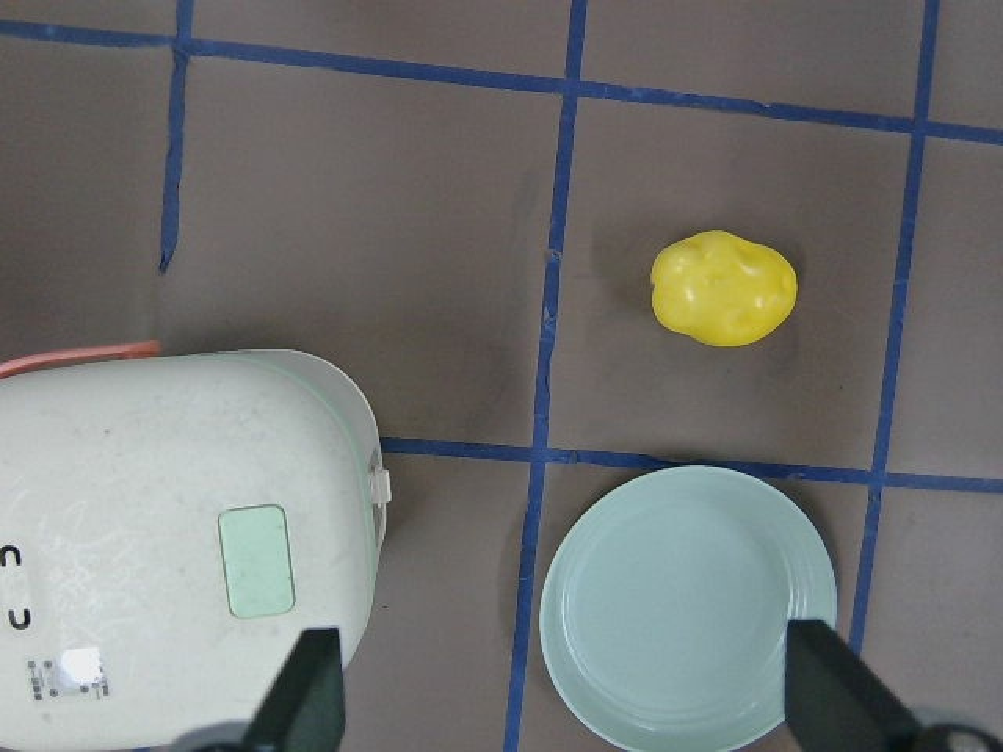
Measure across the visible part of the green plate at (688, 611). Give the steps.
Real size: about 20.4 cm
Opposite edges: (539, 608), (837, 608)
Size in pixels = 837 - 539 = 298 px
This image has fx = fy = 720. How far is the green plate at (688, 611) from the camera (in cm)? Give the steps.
Distance from the camera = focal length * real size / size in pixels = 720 * 20.4 / 298 = 49.3 cm
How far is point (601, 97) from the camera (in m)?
0.471
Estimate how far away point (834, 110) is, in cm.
48.2
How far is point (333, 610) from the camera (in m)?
0.303
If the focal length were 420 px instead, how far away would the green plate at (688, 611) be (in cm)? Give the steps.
Distance from the camera = focal length * real size / size in pixels = 420 * 20.4 / 298 = 28.8 cm
